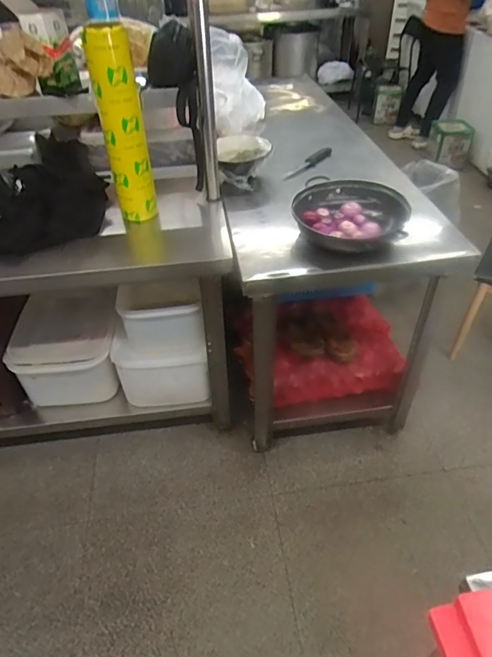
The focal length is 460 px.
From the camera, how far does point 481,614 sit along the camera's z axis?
1.729 feet

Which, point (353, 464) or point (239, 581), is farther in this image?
point (353, 464)

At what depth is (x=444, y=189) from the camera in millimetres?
1899

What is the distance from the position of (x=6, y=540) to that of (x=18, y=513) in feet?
0.285

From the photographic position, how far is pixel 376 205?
3.931 ft

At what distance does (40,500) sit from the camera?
1.522m

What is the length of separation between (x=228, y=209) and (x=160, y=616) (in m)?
1.145

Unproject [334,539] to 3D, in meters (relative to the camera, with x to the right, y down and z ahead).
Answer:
(0.266, 0.635, 1.369)

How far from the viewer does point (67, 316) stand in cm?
158.9

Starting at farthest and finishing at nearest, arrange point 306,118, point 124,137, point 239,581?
point 306,118 > point 239,581 > point 124,137

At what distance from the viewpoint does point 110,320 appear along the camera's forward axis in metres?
1.578

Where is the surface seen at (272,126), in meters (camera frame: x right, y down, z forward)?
(0.106, -0.816, 1.846)

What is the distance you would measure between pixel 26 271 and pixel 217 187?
57.9 centimetres

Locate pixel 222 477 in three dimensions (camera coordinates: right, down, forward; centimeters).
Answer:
(-8.0, 49.5, 151.9)

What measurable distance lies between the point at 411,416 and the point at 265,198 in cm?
93.8

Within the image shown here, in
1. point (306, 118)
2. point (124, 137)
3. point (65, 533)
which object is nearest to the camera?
point (124, 137)

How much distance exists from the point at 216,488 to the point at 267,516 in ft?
0.619

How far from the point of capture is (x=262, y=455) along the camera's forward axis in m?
1.573

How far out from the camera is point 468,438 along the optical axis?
5.288ft

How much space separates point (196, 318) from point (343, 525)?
777 mm

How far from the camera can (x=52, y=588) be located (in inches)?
51.29

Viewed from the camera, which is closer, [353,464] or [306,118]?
[353,464]

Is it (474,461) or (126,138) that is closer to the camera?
(126,138)
